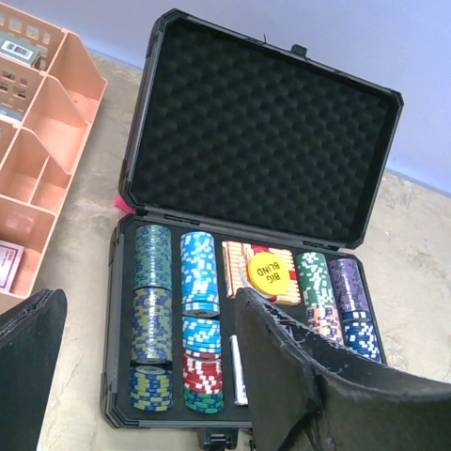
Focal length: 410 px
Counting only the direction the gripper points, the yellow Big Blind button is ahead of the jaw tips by 184 millimeters.
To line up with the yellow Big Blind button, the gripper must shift right.
